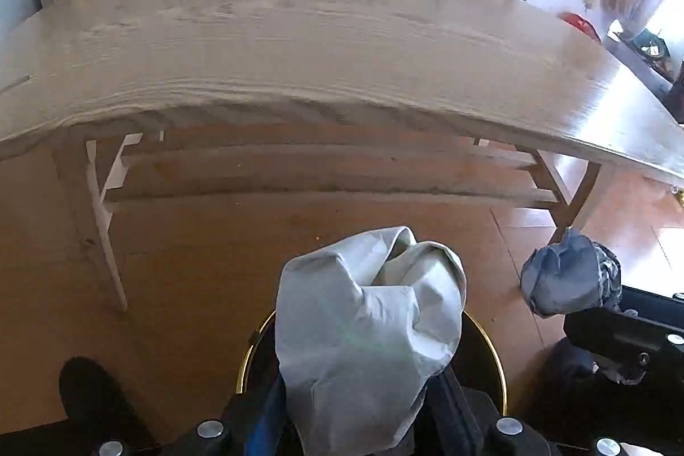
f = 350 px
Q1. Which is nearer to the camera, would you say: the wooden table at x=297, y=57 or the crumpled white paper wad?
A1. crumpled white paper wad

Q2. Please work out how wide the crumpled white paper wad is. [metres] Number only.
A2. 0.052

